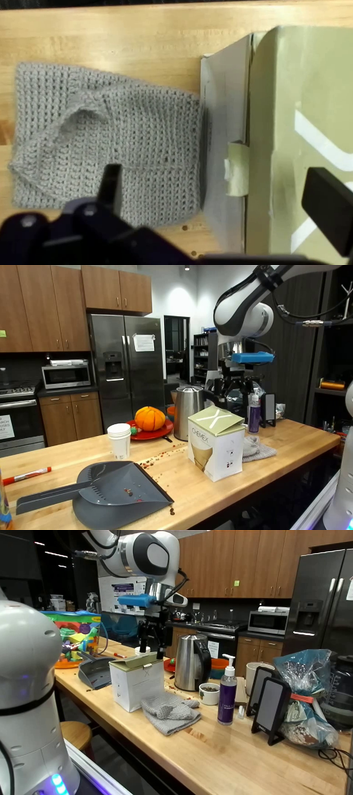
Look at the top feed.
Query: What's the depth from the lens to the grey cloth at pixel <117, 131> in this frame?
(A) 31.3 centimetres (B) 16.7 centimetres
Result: (A) 31.3 centimetres
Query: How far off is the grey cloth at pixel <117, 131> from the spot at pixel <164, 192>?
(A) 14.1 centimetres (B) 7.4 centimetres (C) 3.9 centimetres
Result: (B) 7.4 centimetres
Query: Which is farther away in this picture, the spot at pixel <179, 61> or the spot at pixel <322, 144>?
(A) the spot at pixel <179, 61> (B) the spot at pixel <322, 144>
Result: (A) the spot at pixel <179, 61>
